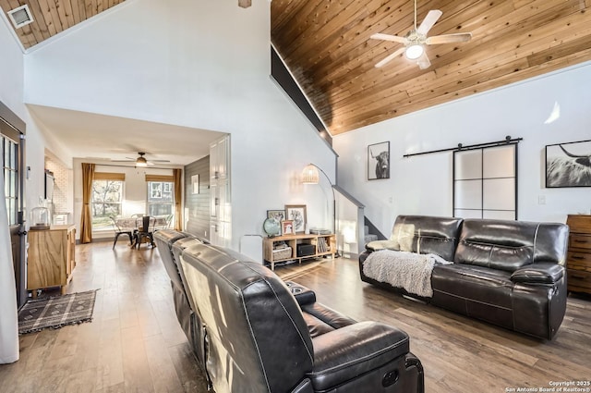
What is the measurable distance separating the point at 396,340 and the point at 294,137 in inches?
186

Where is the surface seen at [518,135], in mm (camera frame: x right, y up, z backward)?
(3392, 927, -4102)

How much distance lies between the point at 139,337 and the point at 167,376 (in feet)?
2.37

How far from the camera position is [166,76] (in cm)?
413

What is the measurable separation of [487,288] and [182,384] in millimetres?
2693

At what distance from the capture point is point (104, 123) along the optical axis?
13.4 feet

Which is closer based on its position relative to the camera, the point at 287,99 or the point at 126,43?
the point at 126,43

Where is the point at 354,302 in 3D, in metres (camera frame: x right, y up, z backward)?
(0.70, -1.26, -3.21)

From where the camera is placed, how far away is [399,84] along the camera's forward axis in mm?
4984

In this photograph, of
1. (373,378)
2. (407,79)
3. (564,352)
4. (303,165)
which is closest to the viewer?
(373,378)

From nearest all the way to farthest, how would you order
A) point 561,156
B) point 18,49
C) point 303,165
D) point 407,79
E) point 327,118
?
point 18,49 → point 561,156 → point 407,79 → point 303,165 → point 327,118

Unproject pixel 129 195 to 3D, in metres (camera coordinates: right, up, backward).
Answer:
(-5.19, 0.03, -8.45)

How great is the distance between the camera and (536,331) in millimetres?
2262

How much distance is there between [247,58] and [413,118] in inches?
134

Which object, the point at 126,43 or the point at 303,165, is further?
the point at 303,165

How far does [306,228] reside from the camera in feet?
18.5

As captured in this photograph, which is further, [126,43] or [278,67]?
[278,67]

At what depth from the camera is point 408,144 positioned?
18.1ft

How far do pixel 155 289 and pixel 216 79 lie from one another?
11.3 ft

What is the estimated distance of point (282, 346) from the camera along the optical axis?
0.94m

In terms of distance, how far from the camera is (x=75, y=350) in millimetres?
2197

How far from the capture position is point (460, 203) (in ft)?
15.7

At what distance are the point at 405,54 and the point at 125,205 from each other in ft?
28.3
